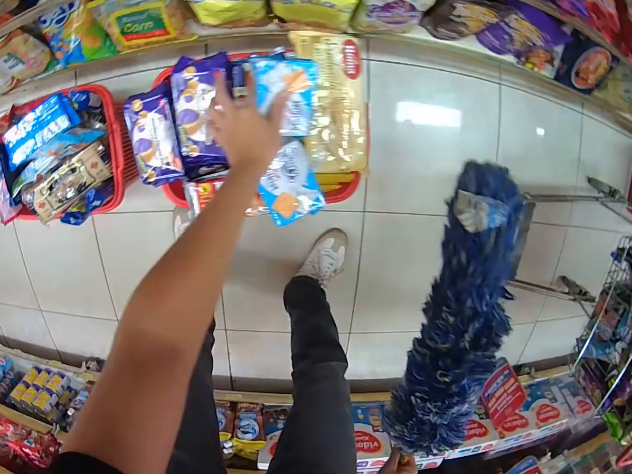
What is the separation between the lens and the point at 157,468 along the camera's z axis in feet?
0.490

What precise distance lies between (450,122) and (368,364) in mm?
815

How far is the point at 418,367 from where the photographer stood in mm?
404

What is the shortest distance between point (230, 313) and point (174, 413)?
0.782 meters

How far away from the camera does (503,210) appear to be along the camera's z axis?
0.333 metres

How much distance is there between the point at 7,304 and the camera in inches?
35.32

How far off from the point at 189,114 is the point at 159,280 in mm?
314

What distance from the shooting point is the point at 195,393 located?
1.349 ft

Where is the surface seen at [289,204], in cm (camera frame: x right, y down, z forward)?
(-3.9, -4.9, 48.5)

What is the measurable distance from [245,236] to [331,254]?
0.791ft

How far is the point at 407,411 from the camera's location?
39.3 cm

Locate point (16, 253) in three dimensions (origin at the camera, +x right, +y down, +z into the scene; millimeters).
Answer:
(-1141, 46, 863)

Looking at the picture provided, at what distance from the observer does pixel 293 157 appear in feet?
1.514

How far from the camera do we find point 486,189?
13.40 inches

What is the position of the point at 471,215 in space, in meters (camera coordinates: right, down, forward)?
(0.179, -0.025, 0.342)

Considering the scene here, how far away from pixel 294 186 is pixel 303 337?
357 mm

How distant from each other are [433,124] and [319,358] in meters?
0.635

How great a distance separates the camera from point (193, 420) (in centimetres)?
39.2
